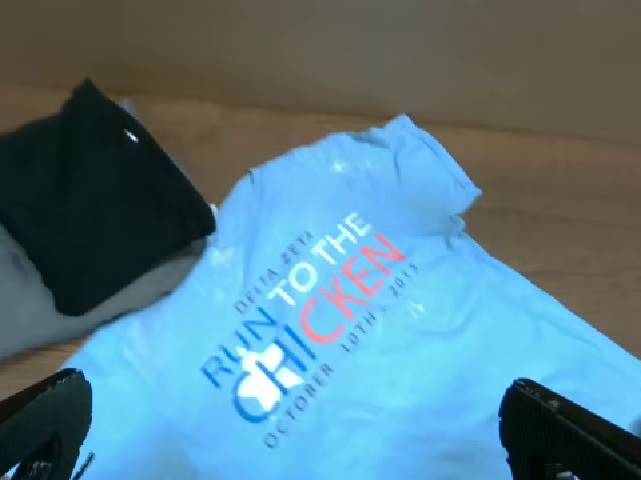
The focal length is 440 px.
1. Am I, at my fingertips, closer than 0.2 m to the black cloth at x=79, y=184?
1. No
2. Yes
1
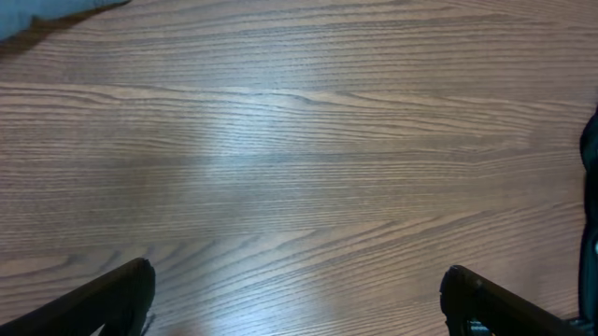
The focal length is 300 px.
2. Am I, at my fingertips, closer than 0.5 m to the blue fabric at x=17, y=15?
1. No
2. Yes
2
